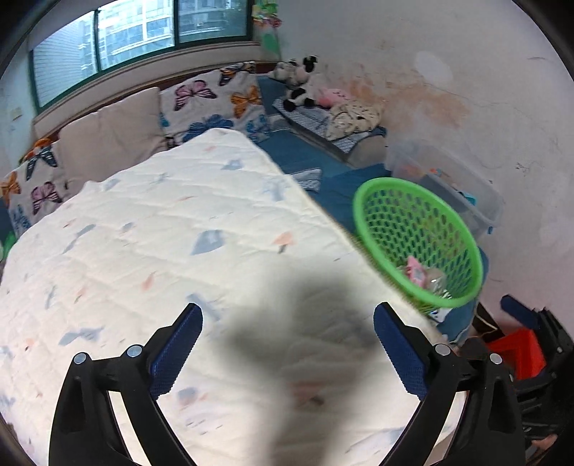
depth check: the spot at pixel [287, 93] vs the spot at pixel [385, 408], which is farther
the spot at pixel [287, 93]
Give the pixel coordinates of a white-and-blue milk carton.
not found
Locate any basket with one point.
[415, 237]
